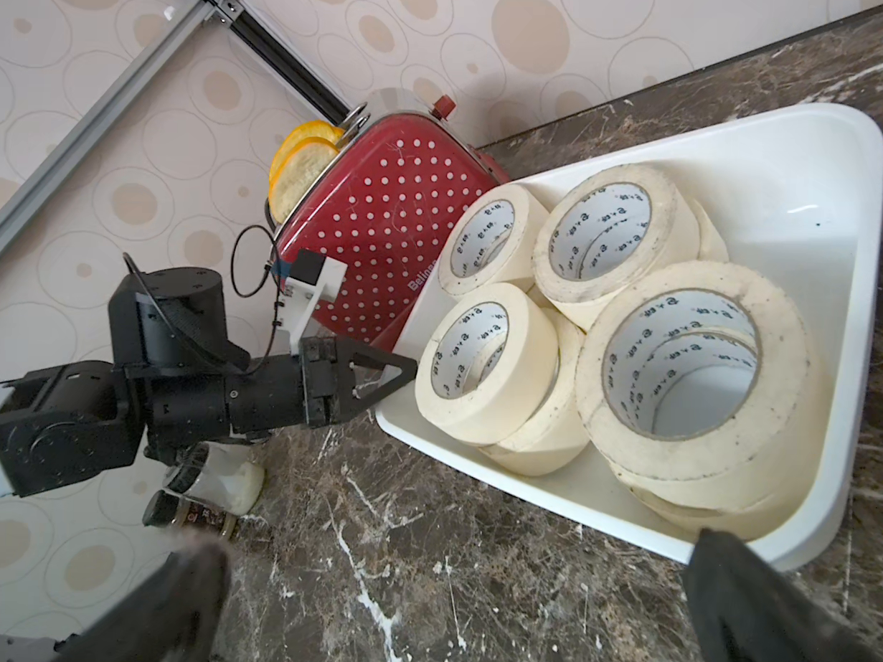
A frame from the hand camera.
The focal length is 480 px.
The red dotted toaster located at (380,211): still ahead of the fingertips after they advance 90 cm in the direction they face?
nope

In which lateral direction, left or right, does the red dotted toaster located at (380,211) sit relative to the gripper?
left

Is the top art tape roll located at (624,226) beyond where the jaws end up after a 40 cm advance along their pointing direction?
nope

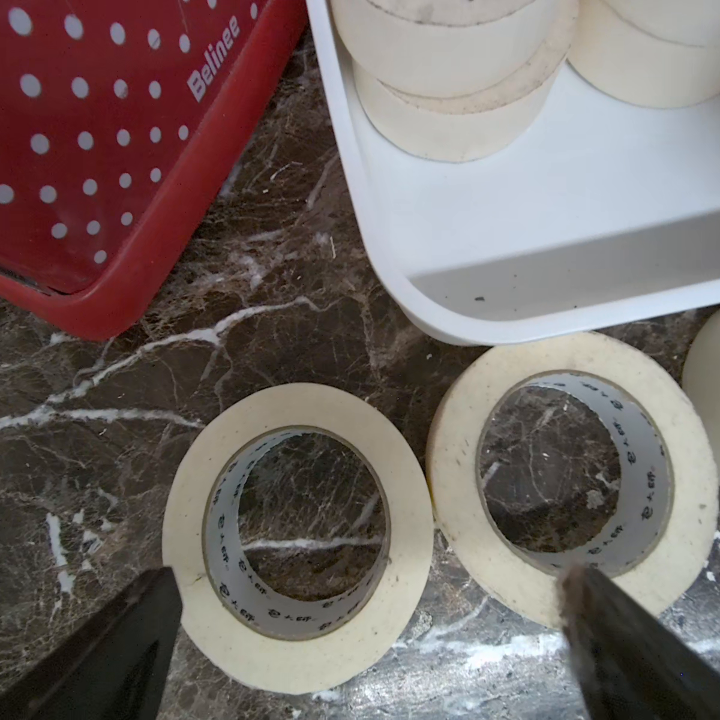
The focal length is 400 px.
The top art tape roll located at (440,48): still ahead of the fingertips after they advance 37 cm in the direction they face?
nope

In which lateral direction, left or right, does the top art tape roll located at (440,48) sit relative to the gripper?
right

